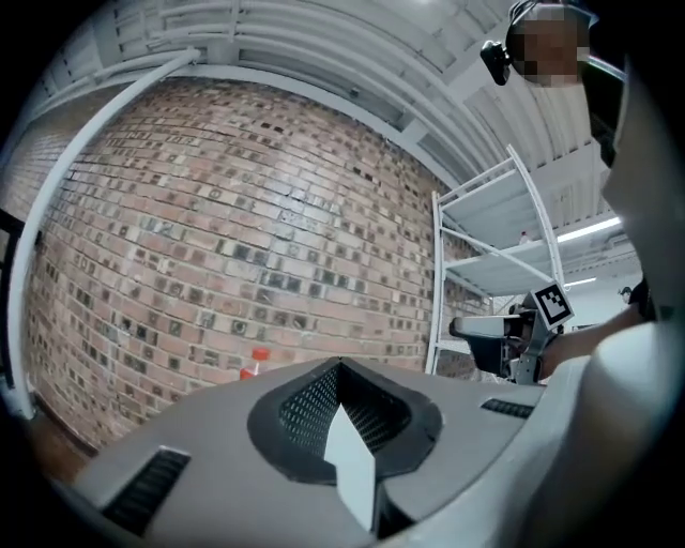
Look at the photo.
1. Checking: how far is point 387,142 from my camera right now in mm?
985
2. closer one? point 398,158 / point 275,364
point 275,364
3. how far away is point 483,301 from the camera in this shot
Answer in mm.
1183
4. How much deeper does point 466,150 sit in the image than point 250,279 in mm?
531
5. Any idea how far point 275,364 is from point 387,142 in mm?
1475
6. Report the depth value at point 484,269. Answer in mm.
736
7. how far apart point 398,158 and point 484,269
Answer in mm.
925
